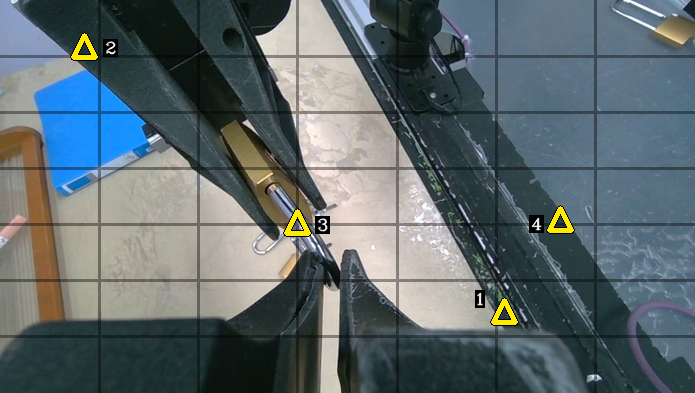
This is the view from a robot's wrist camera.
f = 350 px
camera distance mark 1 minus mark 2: 28 cm
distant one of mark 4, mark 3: mark 4
